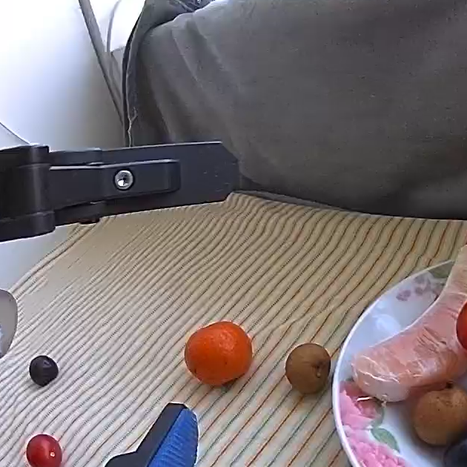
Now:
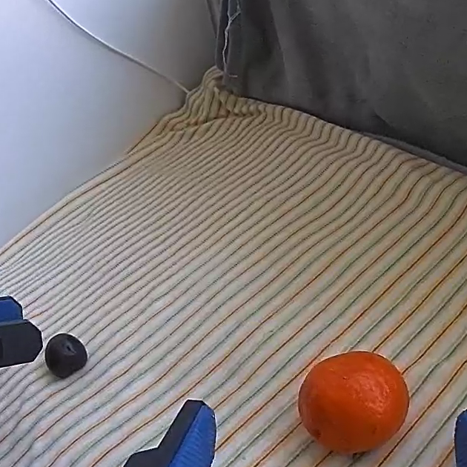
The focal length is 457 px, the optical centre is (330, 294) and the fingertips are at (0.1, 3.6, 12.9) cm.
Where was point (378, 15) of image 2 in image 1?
[227, 105]
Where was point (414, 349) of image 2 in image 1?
[264, 320]
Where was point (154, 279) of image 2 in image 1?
[99, 313]
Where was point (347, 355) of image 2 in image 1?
[210, 325]
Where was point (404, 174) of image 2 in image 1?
[261, 214]
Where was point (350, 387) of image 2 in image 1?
[209, 340]
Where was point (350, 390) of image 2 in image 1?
[209, 341]
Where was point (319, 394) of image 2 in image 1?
[192, 349]
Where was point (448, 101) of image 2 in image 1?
[284, 157]
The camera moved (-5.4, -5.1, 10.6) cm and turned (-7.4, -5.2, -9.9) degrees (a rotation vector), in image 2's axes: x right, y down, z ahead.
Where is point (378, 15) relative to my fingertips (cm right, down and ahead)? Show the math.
Match in image 1: (227, 105)
Lens distortion: too large to triangulate
Estimated depth ≈ 24.9 cm
Right of the camera ≈ 3.0 cm
Down from the camera ≈ -17.6 cm
Offset = (right, down, depth) - fingertips = (3.0, -17.6, 24.9) - (0.1, 3.6, 12.9) = (2.9, -21.2, 12.0) cm
Between the fingers? no
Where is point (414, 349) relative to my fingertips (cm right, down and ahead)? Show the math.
Match in image 1: (264, 320)
Lens distortion: small
With the camera's turn undone = (264, 320) rotated by (7.4, 5.2, 9.9) degrees = (307, 253)
Parallax in x = 307 - 414 = -107 px
Pixels from centre = 307 - 330 = -23 px
Depth = (focal length × move right - pixels from centre × move ahead) / parallax = (457 × (-5.4) - (-23) × 10.6) / (-107) = (-2467.8 - (-243.8)) / (-107) = -2224 / (-107) = 20.8 cm
Right of the camera = (x - centre x) × depth / focal length = (414 - 330) × 20.8 / 457 = 3.8 cm
Down from the camera = (y - centre y) × depth / focal length = (349 - 294) × 20.8 / 457 = 2.5 cm
Offset = (right, down, depth) - fingertips = (3.8, 2.5, 20.8) - (0.1, 3.6, 12.9) = (3.7, -1.1, 7.9) cm
Between the fingers? no
